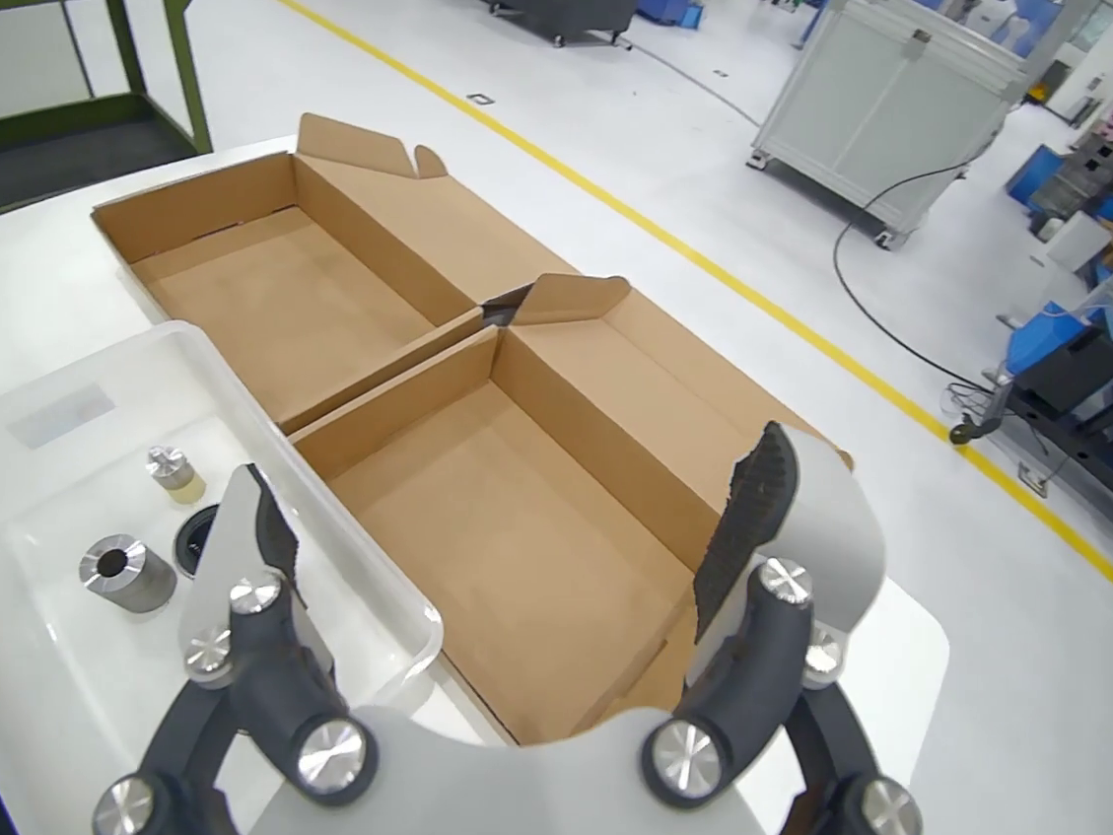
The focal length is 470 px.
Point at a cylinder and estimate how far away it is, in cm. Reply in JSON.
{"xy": [126, 573], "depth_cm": 28.4}
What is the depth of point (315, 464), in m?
0.371
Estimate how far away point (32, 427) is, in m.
0.301
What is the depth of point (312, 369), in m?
0.447
